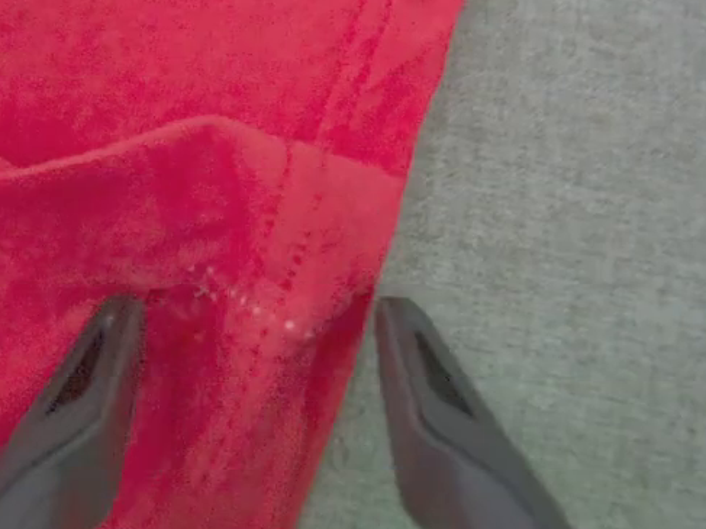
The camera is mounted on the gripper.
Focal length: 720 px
viewer distance to the point at column 541, row 194 ... 12.5 centimeters
measured depth of the point at column 534, row 509 ... 7.6 centimeters
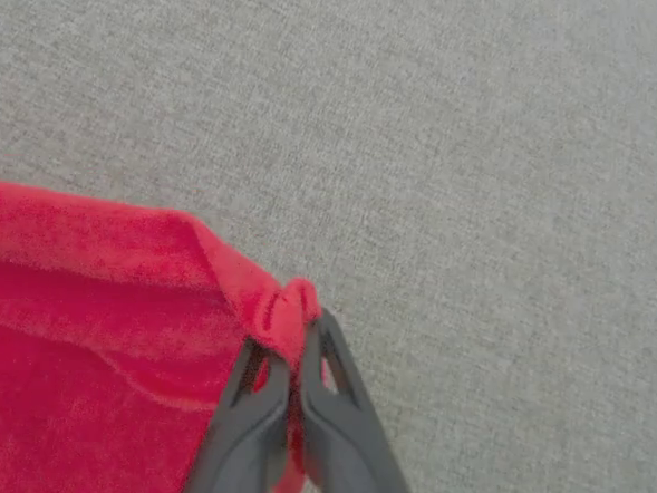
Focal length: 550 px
viewer distance to the point at column 583, row 129 ... 24.3 centimeters
measured depth of the point at column 645, row 174 ... 24.4 centimeters
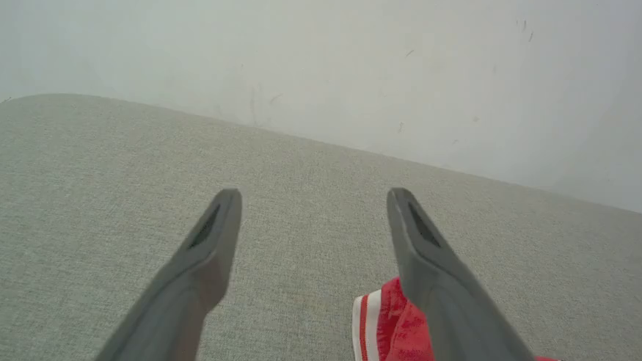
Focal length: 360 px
viewer distance to the point at column 39, row 123 ... 38.6 centimeters
measured depth of the point at column 500, row 359 ... 5.8 centimeters
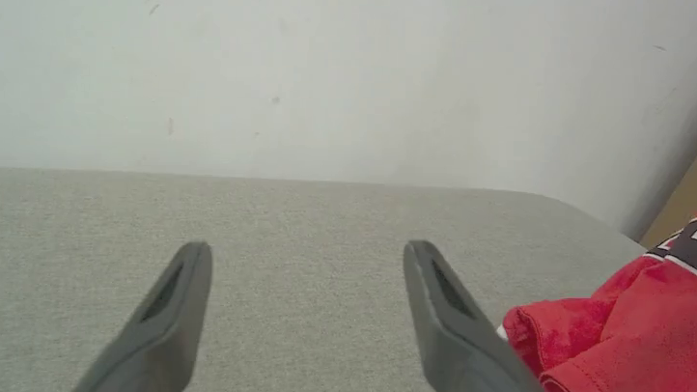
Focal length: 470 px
viewer distance to the point at column 662, row 11 ... 80.7 centimeters
measured depth of the point at column 458, row 17 ... 66.3 centimeters
